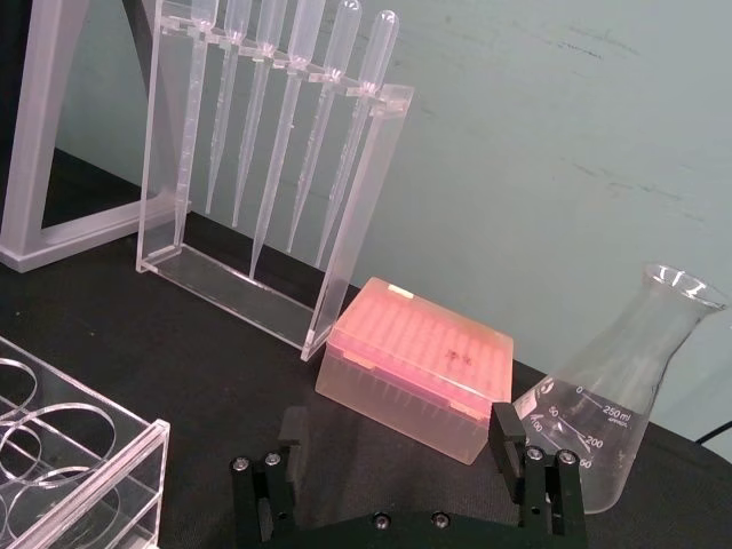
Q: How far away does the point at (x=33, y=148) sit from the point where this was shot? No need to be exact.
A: 28 centimeters
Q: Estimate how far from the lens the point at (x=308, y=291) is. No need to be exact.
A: 41 centimeters
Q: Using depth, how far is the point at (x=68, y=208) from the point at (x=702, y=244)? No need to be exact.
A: 75 centimeters
